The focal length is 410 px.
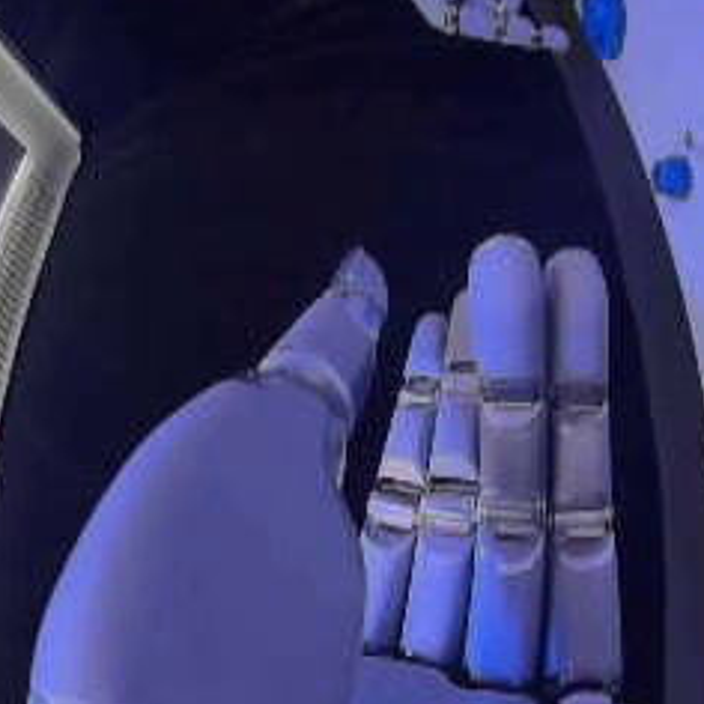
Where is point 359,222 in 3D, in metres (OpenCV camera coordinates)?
(0.016, -0.217, 0.841)

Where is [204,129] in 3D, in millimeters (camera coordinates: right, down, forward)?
(-457, -579, 1190)

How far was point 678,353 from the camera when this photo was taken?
23.3 cm

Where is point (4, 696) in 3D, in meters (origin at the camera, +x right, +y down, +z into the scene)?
(-1.117, 0.850, 0.795)

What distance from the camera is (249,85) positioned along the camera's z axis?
3.867 ft

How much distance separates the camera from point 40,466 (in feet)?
3.300

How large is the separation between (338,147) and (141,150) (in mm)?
848

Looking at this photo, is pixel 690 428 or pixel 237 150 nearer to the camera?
pixel 690 428

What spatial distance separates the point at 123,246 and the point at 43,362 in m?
0.450

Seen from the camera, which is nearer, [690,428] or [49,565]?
[690,428]

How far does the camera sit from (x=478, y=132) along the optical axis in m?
0.811

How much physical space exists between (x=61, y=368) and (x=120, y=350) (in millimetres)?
318

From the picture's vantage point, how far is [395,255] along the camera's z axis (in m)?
0.782

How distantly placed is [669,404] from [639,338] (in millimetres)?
61

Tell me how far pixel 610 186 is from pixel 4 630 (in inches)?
65.86

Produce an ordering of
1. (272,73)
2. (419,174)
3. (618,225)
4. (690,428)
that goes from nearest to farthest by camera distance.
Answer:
(690,428)
(618,225)
(419,174)
(272,73)

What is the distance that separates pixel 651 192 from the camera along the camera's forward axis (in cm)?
25.1

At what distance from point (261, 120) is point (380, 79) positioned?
348 millimetres

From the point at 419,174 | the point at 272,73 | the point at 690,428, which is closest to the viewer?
the point at 690,428

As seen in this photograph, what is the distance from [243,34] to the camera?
129.2 cm

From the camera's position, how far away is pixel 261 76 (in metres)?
1.171

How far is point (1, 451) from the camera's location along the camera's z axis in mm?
1129

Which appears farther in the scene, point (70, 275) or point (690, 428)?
point (70, 275)
